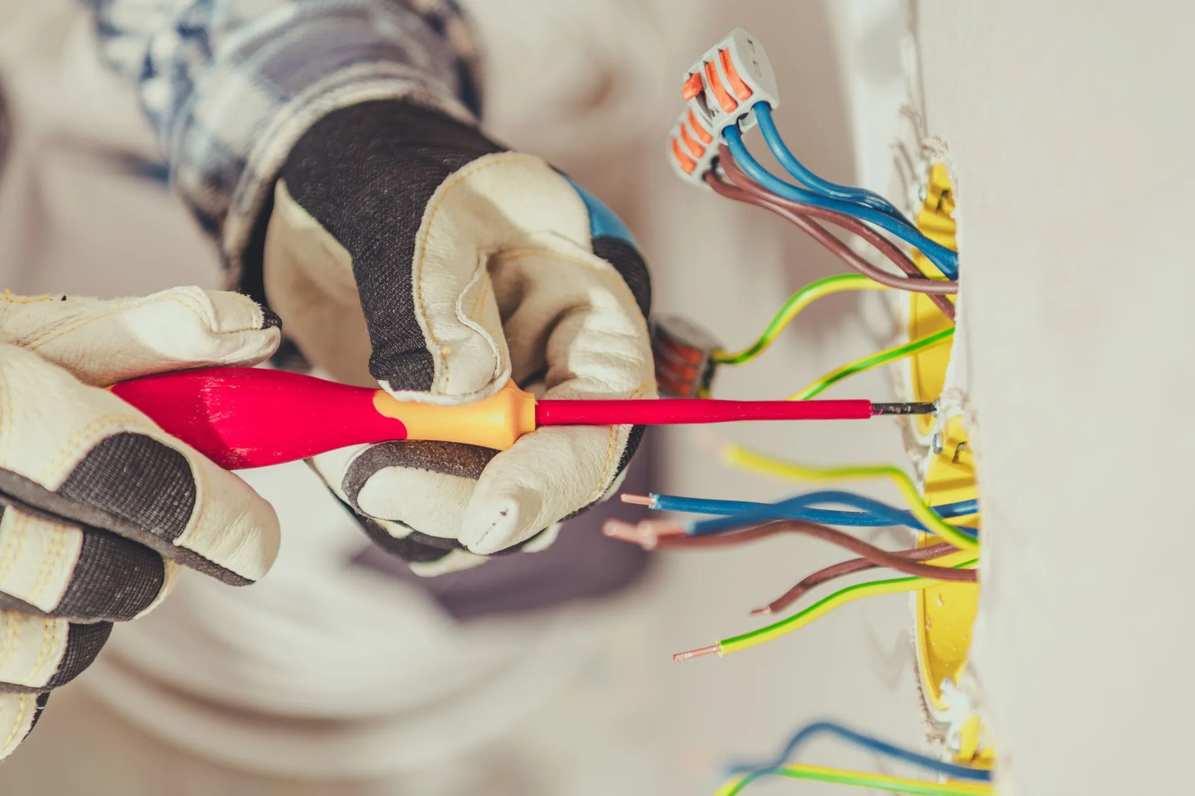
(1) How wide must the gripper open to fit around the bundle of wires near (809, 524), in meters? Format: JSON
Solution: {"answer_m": 0.036}
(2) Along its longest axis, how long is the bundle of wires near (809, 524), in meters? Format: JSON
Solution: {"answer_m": 0.085}
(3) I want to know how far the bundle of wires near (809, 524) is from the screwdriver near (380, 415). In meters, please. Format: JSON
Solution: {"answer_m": 0.108}
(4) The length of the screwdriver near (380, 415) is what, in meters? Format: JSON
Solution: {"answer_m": 0.200}
